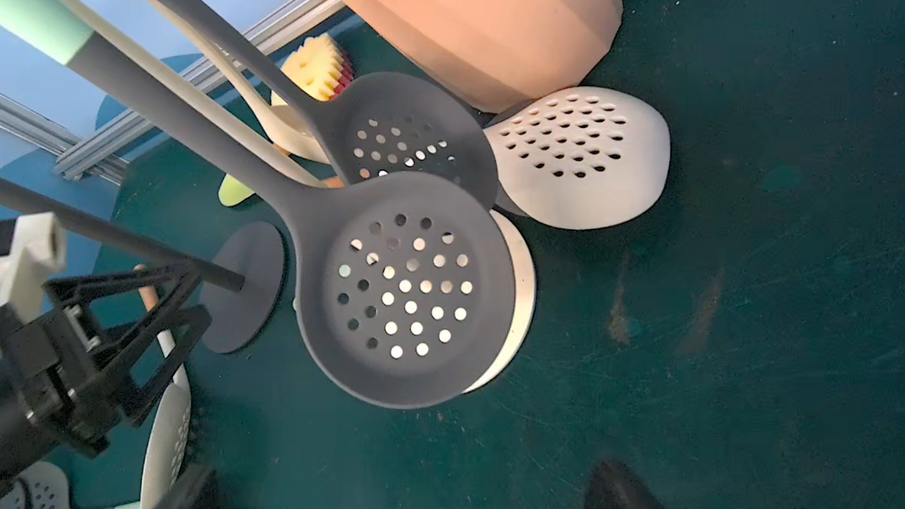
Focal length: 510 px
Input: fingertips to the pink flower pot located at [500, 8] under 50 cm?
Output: yes
